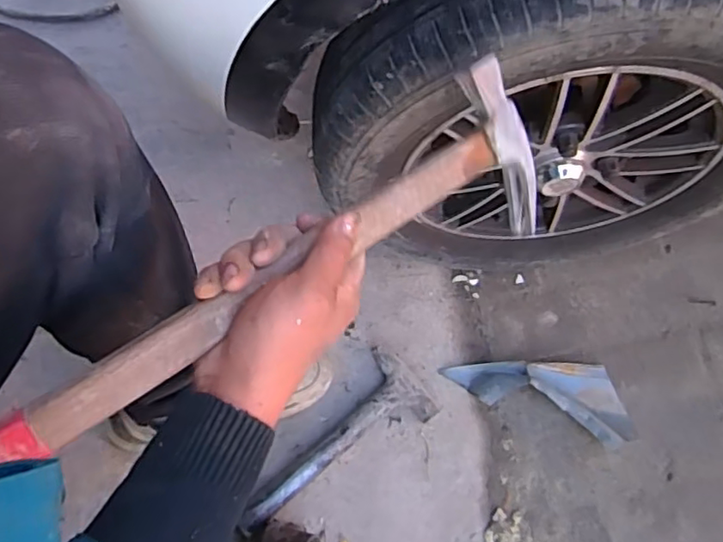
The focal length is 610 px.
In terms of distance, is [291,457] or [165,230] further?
[291,457]

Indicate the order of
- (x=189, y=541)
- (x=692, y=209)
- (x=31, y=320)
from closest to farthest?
(x=189, y=541), (x=31, y=320), (x=692, y=209)

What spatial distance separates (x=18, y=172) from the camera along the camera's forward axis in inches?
13.63

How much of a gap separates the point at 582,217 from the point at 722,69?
1.049 feet

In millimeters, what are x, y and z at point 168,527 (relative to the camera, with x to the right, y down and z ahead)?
(-104, 139, 330)

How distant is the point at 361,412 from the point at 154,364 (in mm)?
468

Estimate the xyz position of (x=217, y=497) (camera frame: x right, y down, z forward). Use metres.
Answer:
(-0.080, 0.127, 0.341)

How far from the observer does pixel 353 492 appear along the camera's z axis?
79.1cm

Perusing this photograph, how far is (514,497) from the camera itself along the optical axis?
2.671 feet

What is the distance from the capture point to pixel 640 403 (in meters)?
0.85

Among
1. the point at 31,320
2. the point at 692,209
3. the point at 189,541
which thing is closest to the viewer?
the point at 189,541

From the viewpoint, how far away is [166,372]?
36.5 centimetres

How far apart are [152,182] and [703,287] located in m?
0.80

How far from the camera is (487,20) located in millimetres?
461

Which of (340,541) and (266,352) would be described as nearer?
(266,352)

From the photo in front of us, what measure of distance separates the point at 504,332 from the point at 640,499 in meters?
0.28

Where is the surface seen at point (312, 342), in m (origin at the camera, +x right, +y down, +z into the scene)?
(-0.029, 0.043, 0.363)

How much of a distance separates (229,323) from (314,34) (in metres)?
0.22

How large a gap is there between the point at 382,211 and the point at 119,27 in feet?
2.44

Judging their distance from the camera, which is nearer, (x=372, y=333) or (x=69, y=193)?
(x=69, y=193)

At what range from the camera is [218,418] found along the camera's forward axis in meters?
0.35

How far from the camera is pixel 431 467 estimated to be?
0.82 m

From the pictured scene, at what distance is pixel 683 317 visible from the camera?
2.913ft
